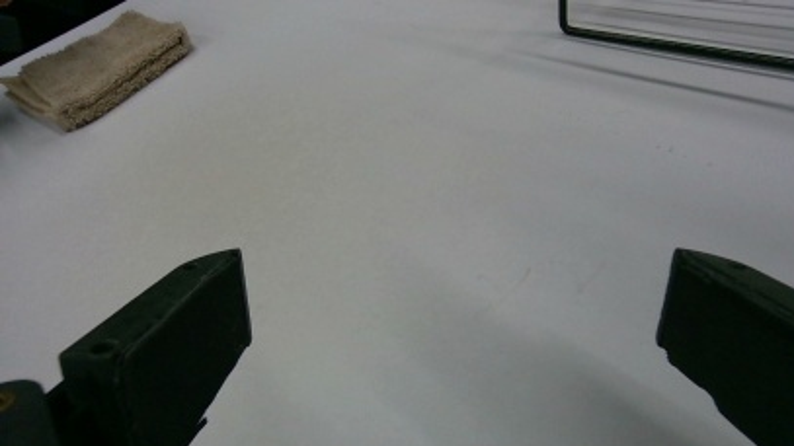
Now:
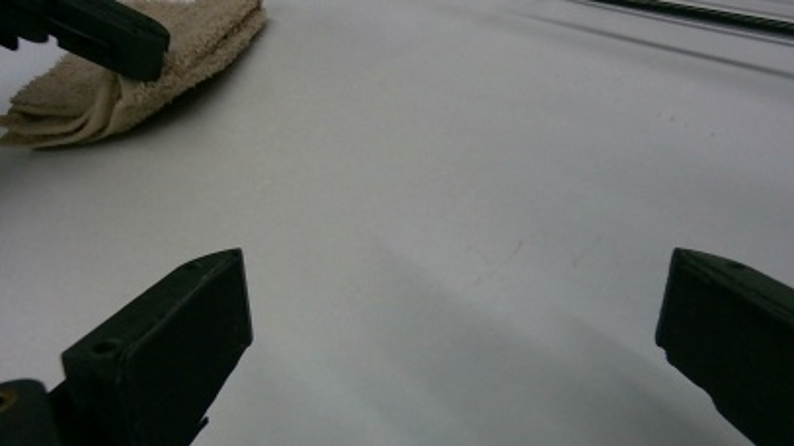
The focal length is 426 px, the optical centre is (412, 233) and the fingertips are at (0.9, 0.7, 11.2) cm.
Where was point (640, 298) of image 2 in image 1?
[643, 322]
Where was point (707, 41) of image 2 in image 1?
[703, 76]
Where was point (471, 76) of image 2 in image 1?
[479, 113]
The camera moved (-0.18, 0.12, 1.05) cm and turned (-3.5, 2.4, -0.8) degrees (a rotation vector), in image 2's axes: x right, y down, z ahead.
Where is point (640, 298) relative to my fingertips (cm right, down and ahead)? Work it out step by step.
In image 1: (643, 322)
Lens distortion: small
Without the rotation = (643, 322) rotated by (3.5, -2.4, 0.8) degrees = (617, 297)
Disparity in x = 617 - 640 = -23 px
Pixels from centre = 617 - 412 = 205 px
Depth = (focal length * move right - pixels from centre * move ahead) / disparity = (426 * (-0.18) - 205 * 1.05) / (-23) = (-76.68 - 215.25) / (-23) = -291.93 / (-23) = 12.7 cm
Right of the camera = (x - centre x) * depth / focal length = (640 - 412) * 12.7 / 426 = 6.8 cm
Down from the camera = (y - centre y) * depth / focal length = (298 - 233) * 12.7 / 426 = 1.9 cm
From the fingertips = (right, down, depth) - fingertips = (6.8, 1.9, 12.7) - (0.9, 0.7, 11.2) = (5.9, 1.2, 1.5) cm
Is that point where the fingertips would close? no
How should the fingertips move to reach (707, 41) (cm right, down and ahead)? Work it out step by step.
In image 1: (703, 76)
Lens distortion: small
Without the rotation = (703, 76) rotated by (3.5, -2.4, 0.8) degrees = (686, 55)
Disparity in x = 686 - 707 = -21 px
Pixels from centre = 686 - 412 = 274 px
Depth = (focal length * move right - pixels from centre * move ahead) / disparity = (426 * (-0.18) - 274 * 1.05) / (-21) = (-76.68 - 287.7) / (-21) = -364.38 / (-21) = 17.4 cm
Right of the camera ~ 12.2 cm
Down from the camera ~ -7.9 cm
From the fingertips = (right, down, depth) - fingertips = (12.2, -7.9, 17.4) - (0.9, 0.7, 11.2) = (11.3, -8.6, 6.2) cm
Is that point where the fingertips would close? no
